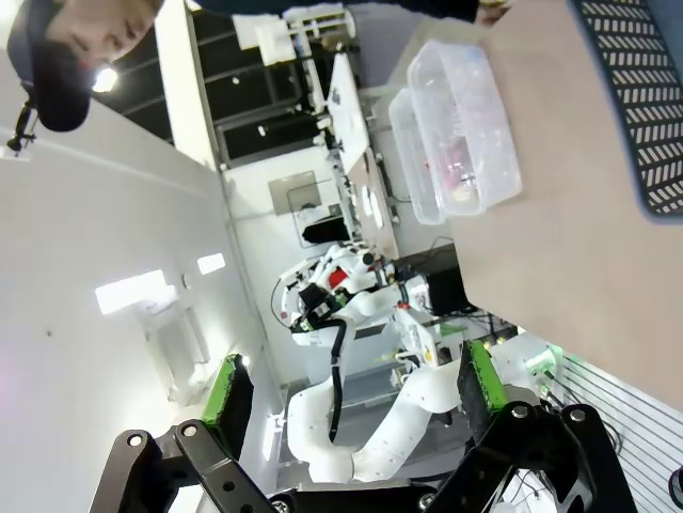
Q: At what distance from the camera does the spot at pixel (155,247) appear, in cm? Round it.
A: 337cm
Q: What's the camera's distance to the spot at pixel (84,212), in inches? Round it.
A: 96in
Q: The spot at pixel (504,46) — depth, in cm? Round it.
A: 55cm
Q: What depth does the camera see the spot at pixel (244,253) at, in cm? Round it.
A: 565cm
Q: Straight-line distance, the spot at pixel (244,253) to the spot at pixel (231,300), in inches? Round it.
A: 40in
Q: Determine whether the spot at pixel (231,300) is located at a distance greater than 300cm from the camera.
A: yes
